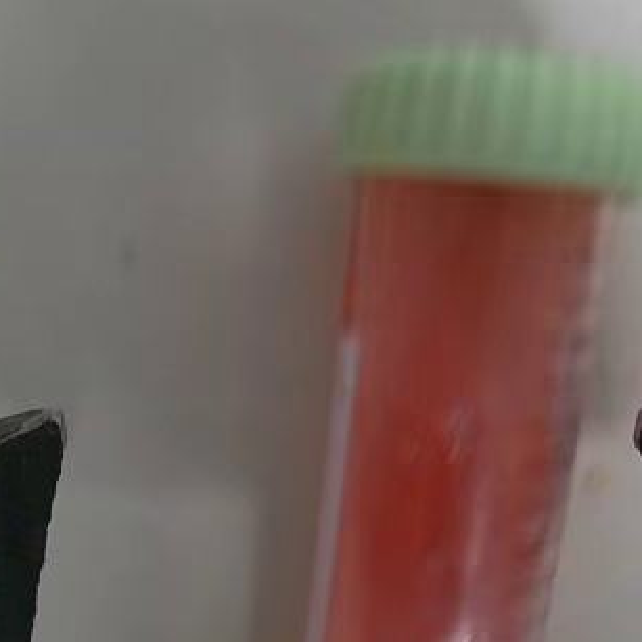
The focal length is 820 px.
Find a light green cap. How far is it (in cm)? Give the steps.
Location: (459, 111)
Edges: (498, 179), (510, 50)
Size in pixels = √((510 - 498)² + (179 - 50)²) = 130 px
Physical size ≈ 1.3 cm
Depth = focal length × physical size / size in pixels = 820 × 1.3 / 130 = 8.2 cm
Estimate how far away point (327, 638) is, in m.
0.101
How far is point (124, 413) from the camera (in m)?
0.110
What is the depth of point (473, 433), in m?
0.091
